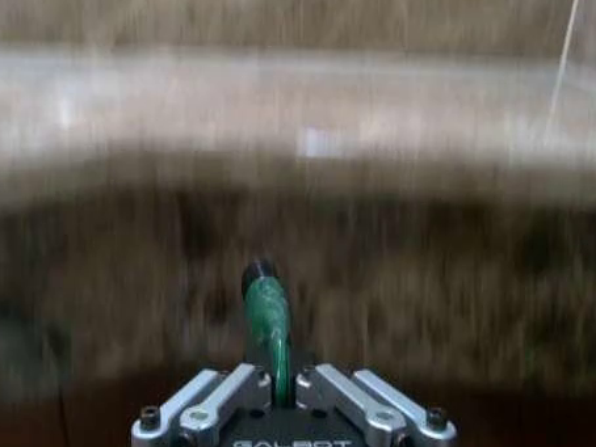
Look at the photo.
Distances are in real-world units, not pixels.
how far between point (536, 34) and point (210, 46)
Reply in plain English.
Somewhere around 53.5 cm.
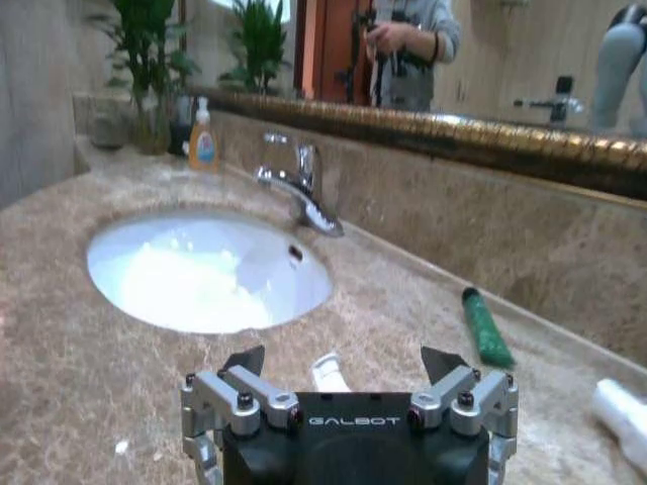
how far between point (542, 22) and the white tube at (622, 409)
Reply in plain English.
Somewhere around 252.8 cm.
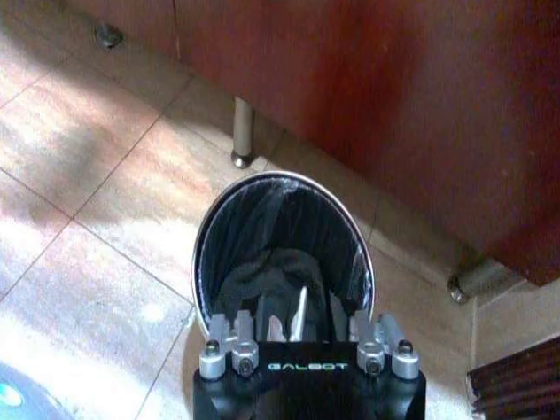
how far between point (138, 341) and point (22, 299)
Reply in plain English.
Somewhere around 22.4 cm.
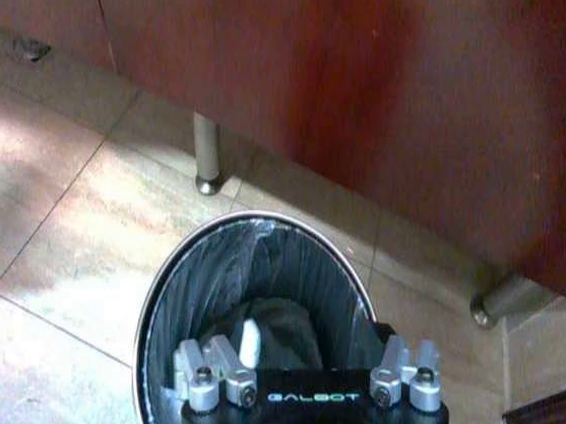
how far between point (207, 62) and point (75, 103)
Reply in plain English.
Somewhere around 45.8 cm.
